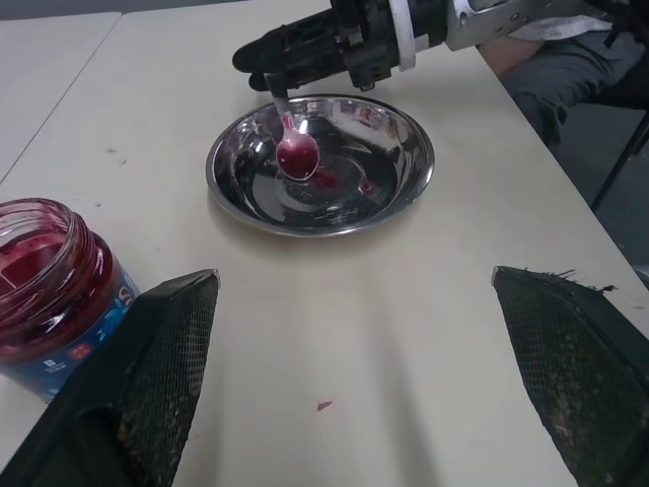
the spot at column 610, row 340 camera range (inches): 2.5
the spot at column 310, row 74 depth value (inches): 10.8
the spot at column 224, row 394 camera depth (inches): 7.1
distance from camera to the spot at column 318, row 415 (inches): 6.7
